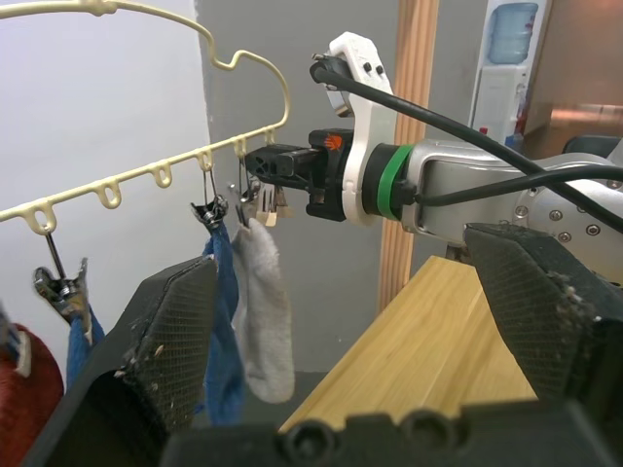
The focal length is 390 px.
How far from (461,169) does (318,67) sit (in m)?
0.095

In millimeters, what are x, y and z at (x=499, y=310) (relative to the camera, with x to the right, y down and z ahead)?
(43, 18, 91)

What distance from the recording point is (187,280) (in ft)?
0.284

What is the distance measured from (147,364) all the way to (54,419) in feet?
0.048

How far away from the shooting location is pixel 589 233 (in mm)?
177

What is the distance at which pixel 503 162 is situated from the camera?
7.63 inches

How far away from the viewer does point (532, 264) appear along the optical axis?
0.074m

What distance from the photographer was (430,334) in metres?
0.472

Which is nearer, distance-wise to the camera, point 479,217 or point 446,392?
point 479,217

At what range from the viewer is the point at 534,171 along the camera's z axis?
0.167 metres

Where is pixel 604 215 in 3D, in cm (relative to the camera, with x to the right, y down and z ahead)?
(12.3, -0.8, 16.3)

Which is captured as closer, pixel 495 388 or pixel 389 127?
pixel 389 127

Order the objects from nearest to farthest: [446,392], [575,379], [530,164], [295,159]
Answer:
[575,379]
[530,164]
[295,159]
[446,392]

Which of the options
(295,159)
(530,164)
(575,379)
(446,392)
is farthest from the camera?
(446,392)

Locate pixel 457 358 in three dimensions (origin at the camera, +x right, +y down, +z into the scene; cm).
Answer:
(15.9, 14.0, 43.4)

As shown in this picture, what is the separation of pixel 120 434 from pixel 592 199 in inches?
7.41

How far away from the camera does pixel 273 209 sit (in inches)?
11.26

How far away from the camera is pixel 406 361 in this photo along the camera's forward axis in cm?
43.4

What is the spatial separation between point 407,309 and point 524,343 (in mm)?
448

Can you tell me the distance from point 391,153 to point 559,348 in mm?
176

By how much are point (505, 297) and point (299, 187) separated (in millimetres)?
188

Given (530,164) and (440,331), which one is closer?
(530,164)

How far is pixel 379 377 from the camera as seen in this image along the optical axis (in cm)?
41.3
